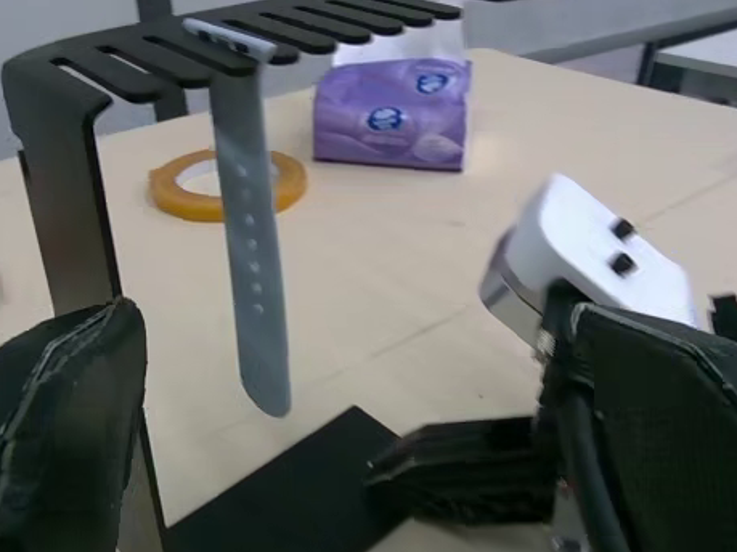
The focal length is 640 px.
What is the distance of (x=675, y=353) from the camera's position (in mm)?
77

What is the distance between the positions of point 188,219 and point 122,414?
1.217 ft

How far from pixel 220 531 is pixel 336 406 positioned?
3.11 inches

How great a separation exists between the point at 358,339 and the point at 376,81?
10.07 inches

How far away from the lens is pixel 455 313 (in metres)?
0.344

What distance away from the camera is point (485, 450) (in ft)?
0.680

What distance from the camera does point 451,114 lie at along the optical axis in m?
0.482

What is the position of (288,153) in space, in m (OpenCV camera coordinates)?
(-0.070, -0.105, 0.535)

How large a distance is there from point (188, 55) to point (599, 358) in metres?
0.097

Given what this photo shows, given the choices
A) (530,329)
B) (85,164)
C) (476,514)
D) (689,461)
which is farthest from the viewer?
(476,514)

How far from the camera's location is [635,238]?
0.181 metres

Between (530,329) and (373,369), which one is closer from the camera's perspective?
(530,329)

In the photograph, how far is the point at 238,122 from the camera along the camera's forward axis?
13.8 cm

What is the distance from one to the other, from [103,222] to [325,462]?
16.6cm

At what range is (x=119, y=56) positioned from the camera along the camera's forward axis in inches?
5.03

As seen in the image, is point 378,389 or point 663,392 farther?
point 378,389

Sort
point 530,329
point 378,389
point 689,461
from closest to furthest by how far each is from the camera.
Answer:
point 689,461
point 530,329
point 378,389

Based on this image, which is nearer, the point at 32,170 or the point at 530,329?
the point at 32,170

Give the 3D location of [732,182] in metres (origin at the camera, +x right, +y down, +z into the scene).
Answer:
(0.268, -0.069, 0.488)

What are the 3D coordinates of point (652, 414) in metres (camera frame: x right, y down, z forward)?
(0.035, 0.017, 0.082)

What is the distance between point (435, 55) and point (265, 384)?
40.4 centimetres

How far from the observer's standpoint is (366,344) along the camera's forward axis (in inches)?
12.67

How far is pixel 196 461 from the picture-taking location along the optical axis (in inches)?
10.06
